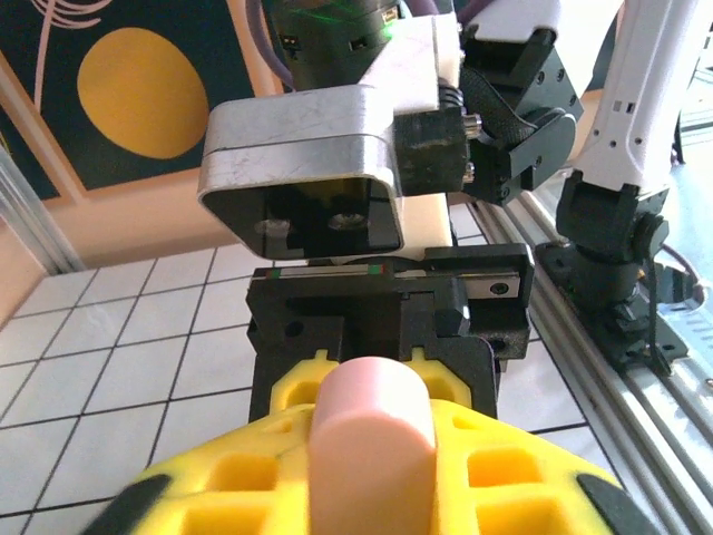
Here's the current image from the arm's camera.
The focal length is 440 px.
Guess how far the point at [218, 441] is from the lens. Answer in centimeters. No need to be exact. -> 7
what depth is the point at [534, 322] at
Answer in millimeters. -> 472
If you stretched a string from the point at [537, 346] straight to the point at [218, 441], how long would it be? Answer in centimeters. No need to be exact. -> 43
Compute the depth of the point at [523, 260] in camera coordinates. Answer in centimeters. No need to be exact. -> 14
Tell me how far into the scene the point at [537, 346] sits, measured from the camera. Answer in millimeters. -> 446
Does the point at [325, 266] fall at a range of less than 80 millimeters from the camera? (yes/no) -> No.
